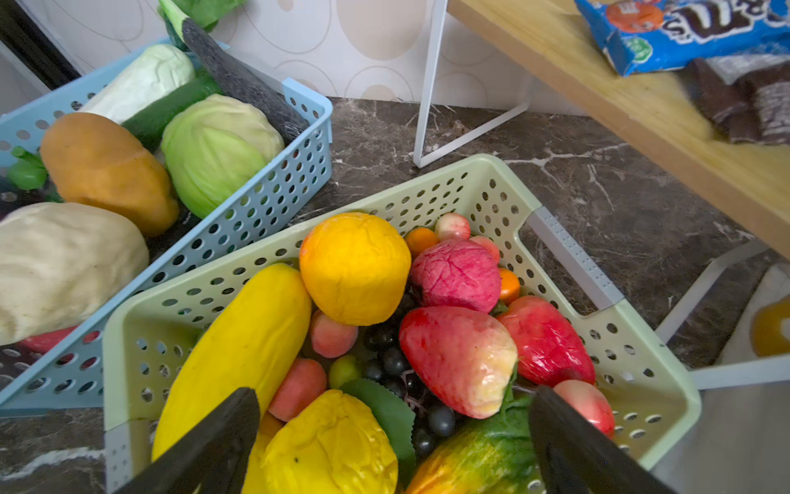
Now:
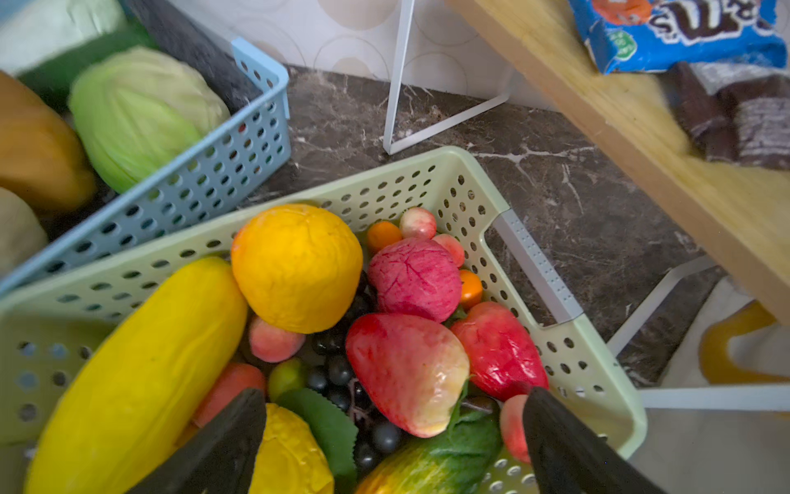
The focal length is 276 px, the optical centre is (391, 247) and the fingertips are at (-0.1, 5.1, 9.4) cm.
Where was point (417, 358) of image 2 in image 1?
[468, 342]
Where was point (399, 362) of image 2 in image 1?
[451, 346]
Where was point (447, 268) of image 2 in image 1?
[486, 264]
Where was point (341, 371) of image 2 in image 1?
[395, 362]
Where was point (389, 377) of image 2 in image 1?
[443, 361]
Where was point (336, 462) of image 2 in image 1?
[396, 446]
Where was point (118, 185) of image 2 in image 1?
[199, 208]
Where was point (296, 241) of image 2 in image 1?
[357, 242]
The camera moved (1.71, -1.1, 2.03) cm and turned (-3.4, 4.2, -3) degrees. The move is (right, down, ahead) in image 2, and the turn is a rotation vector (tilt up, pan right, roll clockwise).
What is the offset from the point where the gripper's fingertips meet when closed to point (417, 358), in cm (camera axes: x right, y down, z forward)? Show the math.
Match in image 1: (468, 342)
Lens distortion: small
Without the rotation = (468, 342) rotated by (3.4, -4.2, 3) degrees = (441, 326)
Disparity in y = 326 - 358 = -32 px
Pixels from centre = 326 - 247 = 79 px
Depth = (focal length * move down - pixels from centre * move ahead) / disparity = (276 * (-1.1) - 79 * 2.03) / (-32) = (-303.6 - 160.37) / (-32) = -463.97 / (-32) = 14.5 cm
Right of the camera ≈ 1.4 cm
Down from the camera ≈ 5.5 cm
Offset = (right, down, depth) - fingertips = (1.4, 5.5, 14.5) - (-0.1, 5.1, 9.4) = (1.5, 0.4, 5.1) cm
Is that point where the fingertips would close? no
